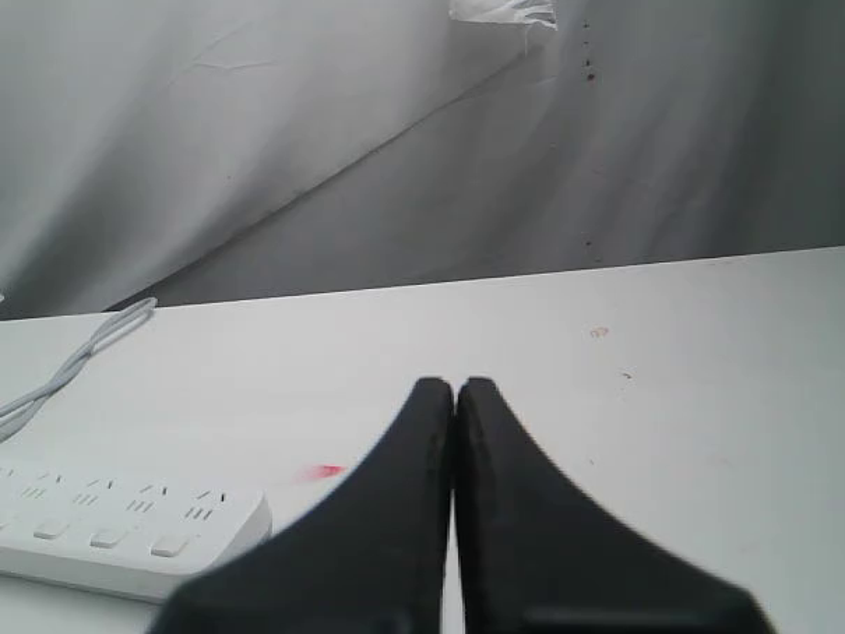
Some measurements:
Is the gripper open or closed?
Almost fully closed
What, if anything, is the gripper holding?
Nothing
Move the end effector until it points at the power strip at (119, 527) — how far in each direction, sideways and vertical in mm?
left by 184, then down by 200
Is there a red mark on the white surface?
Yes
remaining fingertip advance to the power strip at (119, 527) in mm? Just the number.
220
